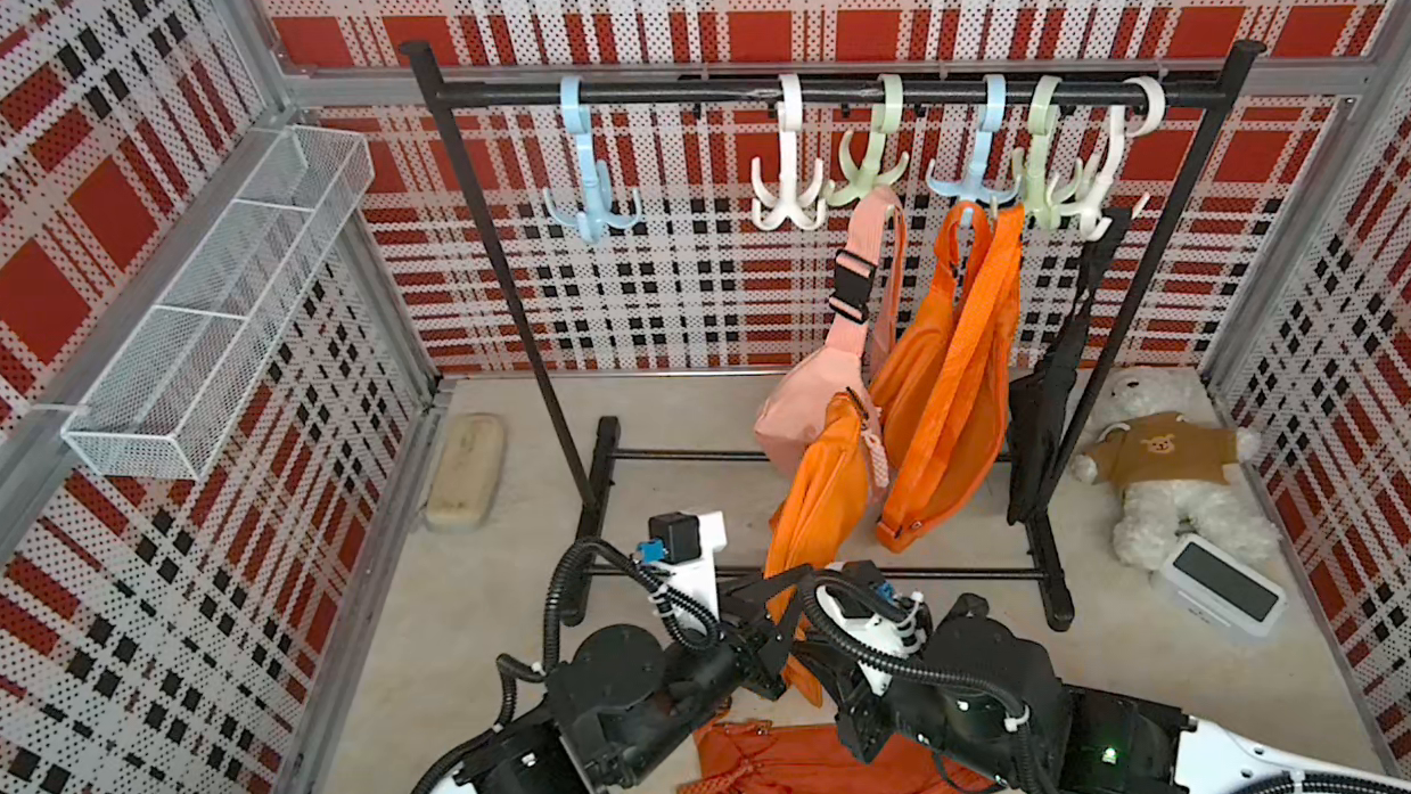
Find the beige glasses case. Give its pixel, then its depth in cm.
(469, 465), 108.9 cm
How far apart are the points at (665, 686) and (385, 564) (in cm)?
68.8
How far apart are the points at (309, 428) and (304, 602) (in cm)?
20.3
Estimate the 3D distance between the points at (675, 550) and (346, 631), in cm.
64.6
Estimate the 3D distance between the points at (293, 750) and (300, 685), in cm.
7.3
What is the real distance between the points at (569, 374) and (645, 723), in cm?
85.4
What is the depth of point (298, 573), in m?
0.976
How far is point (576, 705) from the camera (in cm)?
48.9
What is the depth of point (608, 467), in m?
1.109
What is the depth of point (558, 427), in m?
0.948
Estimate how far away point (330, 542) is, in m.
1.033
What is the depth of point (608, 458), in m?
1.113
